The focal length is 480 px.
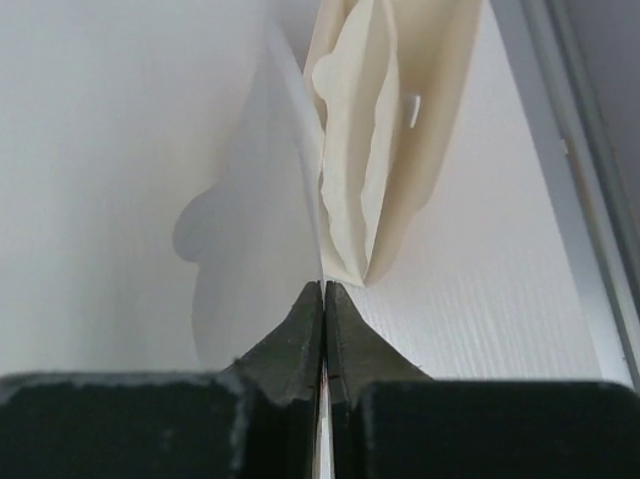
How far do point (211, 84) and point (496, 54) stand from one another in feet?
0.60

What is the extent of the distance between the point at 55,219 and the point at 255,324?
12.8cm

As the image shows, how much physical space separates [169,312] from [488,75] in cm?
24.2

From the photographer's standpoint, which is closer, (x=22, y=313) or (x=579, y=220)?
(x=22, y=313)

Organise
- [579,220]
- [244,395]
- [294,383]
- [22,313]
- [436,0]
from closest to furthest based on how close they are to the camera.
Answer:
[244,395] < [294,383] < [436,0] < [22,313] < [579,220]

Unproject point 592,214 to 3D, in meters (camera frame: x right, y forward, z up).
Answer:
(0.182, 0.314, 0.017)

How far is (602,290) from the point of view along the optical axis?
30.8 cm

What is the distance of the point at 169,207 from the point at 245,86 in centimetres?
8.6

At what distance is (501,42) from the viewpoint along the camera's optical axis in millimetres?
307

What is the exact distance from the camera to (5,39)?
0.28 m

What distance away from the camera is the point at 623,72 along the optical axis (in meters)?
0.32

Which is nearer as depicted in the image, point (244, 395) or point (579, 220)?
point (244, 395)

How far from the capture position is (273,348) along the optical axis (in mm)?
92

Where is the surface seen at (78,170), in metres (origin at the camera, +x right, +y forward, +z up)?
(-0.138, 0.274, 0.039)

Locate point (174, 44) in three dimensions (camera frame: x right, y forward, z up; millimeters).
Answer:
(-89, 291, 119)

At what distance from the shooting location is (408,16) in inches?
7.61

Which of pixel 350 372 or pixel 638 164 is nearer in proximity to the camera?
pixel 350 372

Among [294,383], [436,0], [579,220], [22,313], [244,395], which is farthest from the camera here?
[579,220]

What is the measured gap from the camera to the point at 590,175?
31.9 centimetres

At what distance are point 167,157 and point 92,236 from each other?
61 millimetres

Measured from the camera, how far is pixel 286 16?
300 millimetres

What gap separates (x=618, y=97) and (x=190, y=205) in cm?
29.6

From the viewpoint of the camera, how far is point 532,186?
0.29 metres
